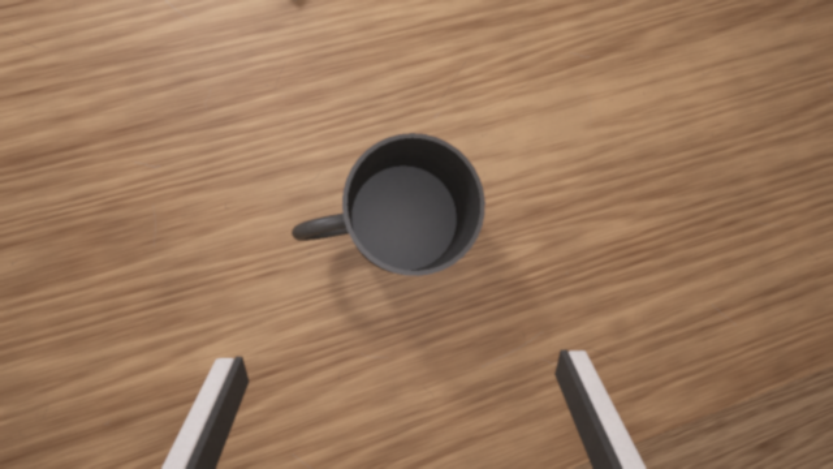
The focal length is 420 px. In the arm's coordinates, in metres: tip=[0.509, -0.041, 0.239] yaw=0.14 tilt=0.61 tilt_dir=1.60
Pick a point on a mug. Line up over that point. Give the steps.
Mug: pixel (408, 206)
Where the gripper would land, going straight down: (381, 303)
Gap right in the image ≈ 0.022 m
Gap up in the image ≈ 0.076 m
Image right, in the arm's axes = (cos(yaw), sin(yaw)) = (cos(0.14), sin(0.14)) = (0.990, 0.140)
Image up, in the arm's axes = (-sin(yaw), cos(yaw)) = (-0.140, 0.990)
Move = gap right × image right + gap up × image up = 0.022 × (0.990, 0.140) + 0.076 × (-0.140, 0.990) = (0.011, 0.078) m
Target = tip + move = (0.509, -0.041) + (0.011, 0.078) = (0.520, 0.037) m
Length of the move = √(0.011² + 0.078²) = 0.079 m
Already lined up (within 0.02 m)? 0.079 ≥ 0.02, so no
